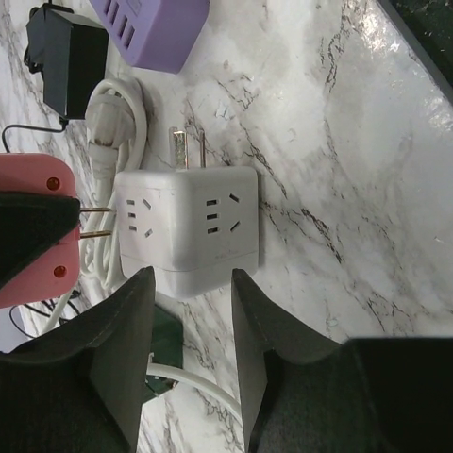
After a left-right mirror of this image, would the purple power strip sit in the right or left half? Format: JSON
Answer:
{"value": "right"}
To put the purple power strip dead centre, is aiming the camera a bit more to the left the correct fix? Format: JSON
Answer:
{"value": "yes"}
